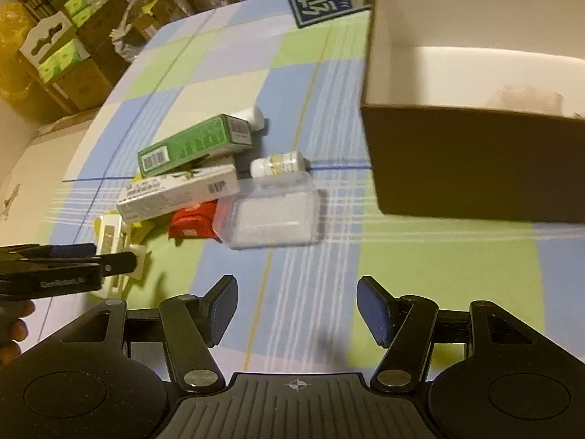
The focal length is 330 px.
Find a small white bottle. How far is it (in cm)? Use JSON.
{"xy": [292, 162], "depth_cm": 30.2}
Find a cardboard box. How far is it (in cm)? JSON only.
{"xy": [446, 154], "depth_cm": 18.9}
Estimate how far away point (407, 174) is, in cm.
21.7
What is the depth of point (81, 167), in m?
0.463
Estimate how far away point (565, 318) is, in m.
0.175
